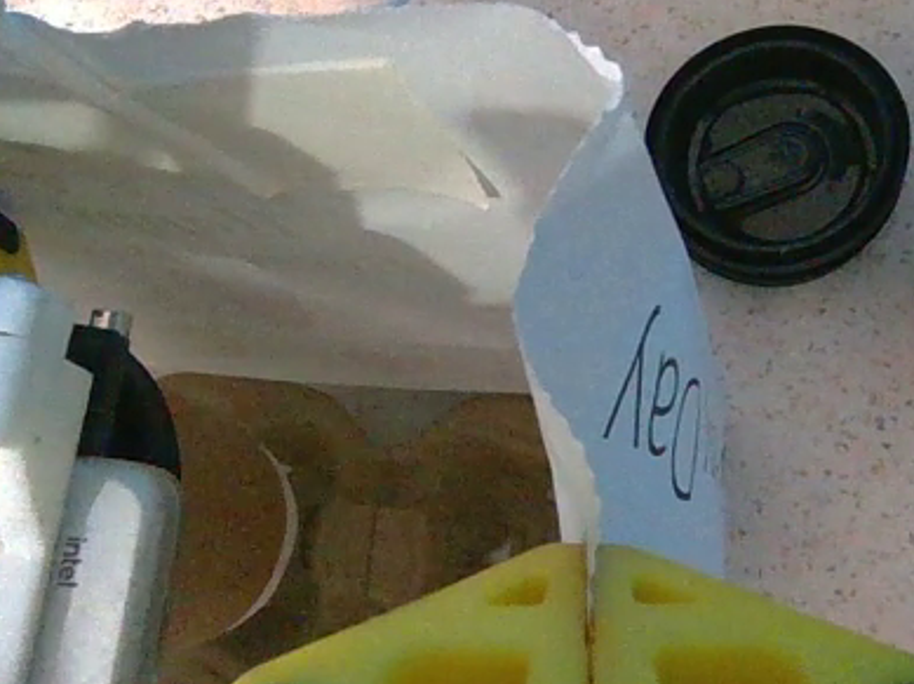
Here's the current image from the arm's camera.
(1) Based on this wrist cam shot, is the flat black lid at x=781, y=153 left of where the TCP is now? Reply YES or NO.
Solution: NO
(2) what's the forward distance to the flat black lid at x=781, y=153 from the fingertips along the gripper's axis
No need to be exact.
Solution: 10 in
